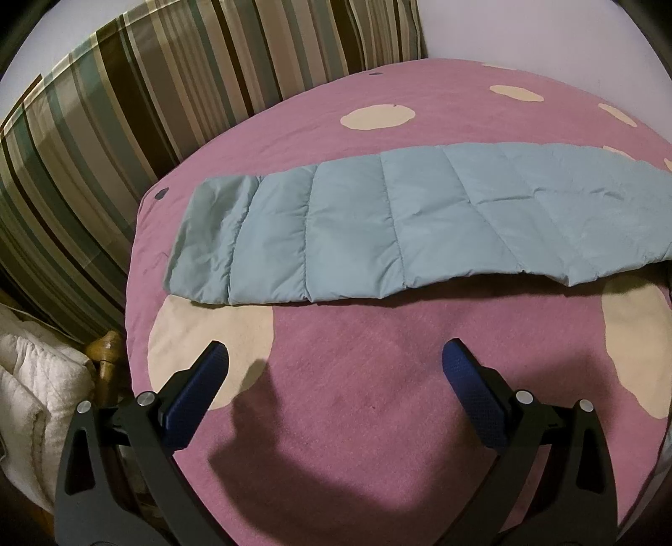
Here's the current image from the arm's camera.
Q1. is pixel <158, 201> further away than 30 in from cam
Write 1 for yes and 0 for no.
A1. 0

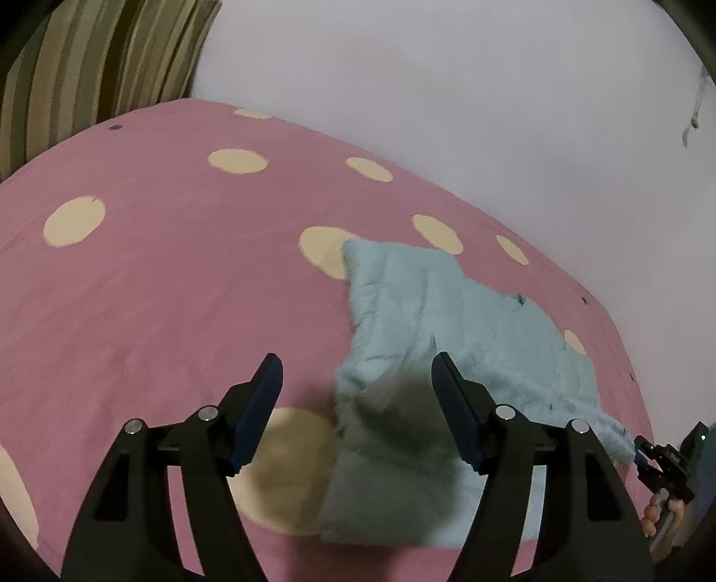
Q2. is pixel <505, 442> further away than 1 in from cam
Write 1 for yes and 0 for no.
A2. 1

